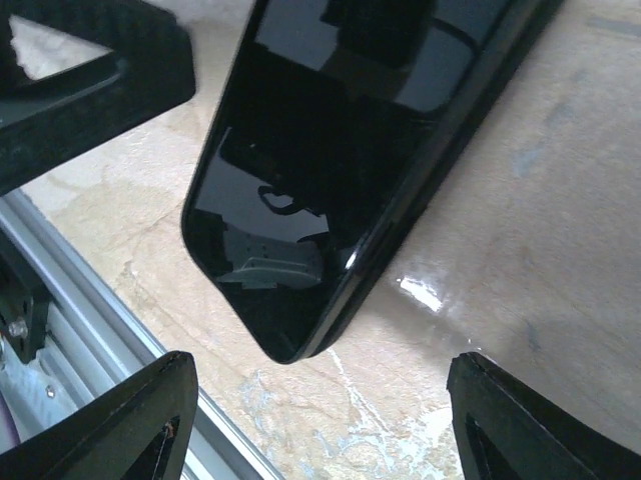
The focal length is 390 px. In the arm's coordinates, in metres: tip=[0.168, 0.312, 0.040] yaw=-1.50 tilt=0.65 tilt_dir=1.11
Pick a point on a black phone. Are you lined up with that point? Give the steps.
Black phone: at (355, 100)
Going straight down, the gripper lands at: (380, 333)
Gap right in the image: about -0.001 m
Gap up in the image: about 0.067 m
Image right, in the arm's axes = (cos(yaw), sin(yaw)) = (cos(-1.50), sin(-1.50)) = (0.071, -0.997)
Image up, in the arm's axes = (-sin(yaw), cos(yaw)) = (0.997, 0.071)
Move = gap right * image right + gap up * image up = -0.001 * (0.071, -0.997) + 0.067 * (0.997, 0.071) = (0.067, 0.006) m
Target = tip + move = (0.168, 0.312) + (0.067, 0.006) = (0.235, 0.318) m
Distance to move = sqrt(0.067^2 + 0.006^2) = 0.067 m
Lined up (within 0.02 m)? 0.067 >= 0.02, so no
